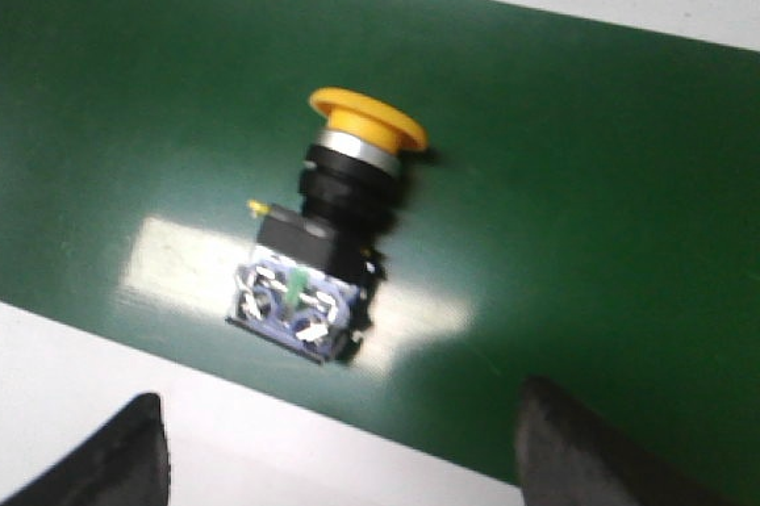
Before approaching the button seen at (320,254), the arm must first move 0.8 cm left and 0.3 cm up.
According to the wrist camera, the belt seen at (75,115) sits relative to the claw's center line at 3.5 cm up.
Measured sideways from the fingers, the position of the belt seen at (75,115) is 10.2 cm left.
